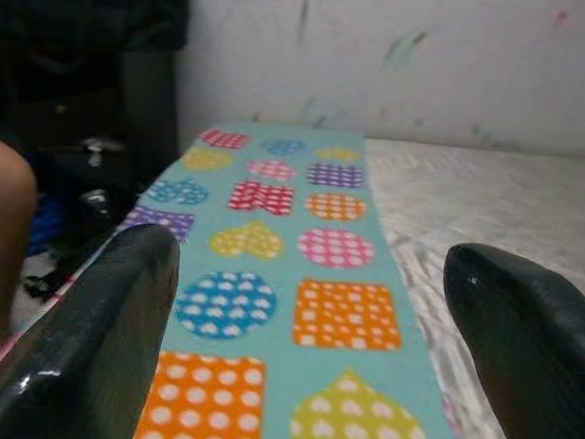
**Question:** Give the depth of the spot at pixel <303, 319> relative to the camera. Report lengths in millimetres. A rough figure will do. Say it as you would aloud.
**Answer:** five hundred forty-eight millimetres

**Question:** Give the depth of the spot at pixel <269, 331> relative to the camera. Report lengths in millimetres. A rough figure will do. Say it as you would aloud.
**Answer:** five hundred twenty-two millimetres

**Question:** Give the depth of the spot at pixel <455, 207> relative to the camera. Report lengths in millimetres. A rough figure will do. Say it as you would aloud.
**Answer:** nine hundred twelve millimetres

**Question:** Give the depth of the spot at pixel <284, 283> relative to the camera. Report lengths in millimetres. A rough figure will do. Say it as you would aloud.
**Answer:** six hundred fifteen millimetres

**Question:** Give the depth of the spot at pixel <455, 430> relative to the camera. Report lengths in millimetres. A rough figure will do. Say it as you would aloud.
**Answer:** four hundred fourteen millimetres

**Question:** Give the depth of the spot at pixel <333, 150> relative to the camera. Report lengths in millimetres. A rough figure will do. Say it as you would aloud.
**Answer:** one thousand one hundred seventy-eight millimetres

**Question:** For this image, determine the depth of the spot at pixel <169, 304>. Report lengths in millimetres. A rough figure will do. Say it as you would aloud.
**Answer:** ninety-seven millimetres

